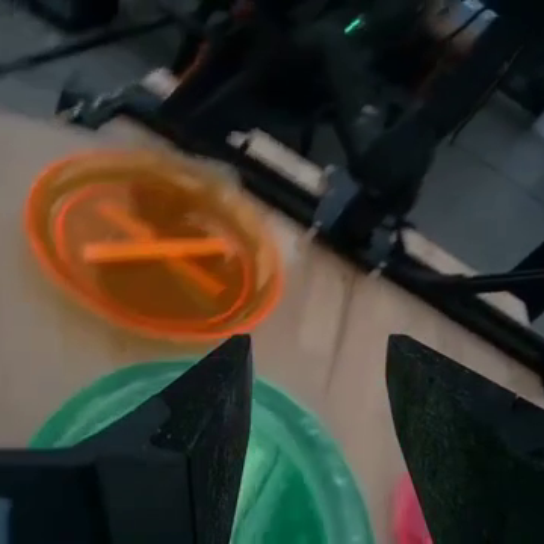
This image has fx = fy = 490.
Query: from the fingertips, is the orange plate at (133, 203) under 0.39 metres away
Result: yes
Query: from the fingertips, is the green plate at (301, 500) under 0.07 metres away
Result: no
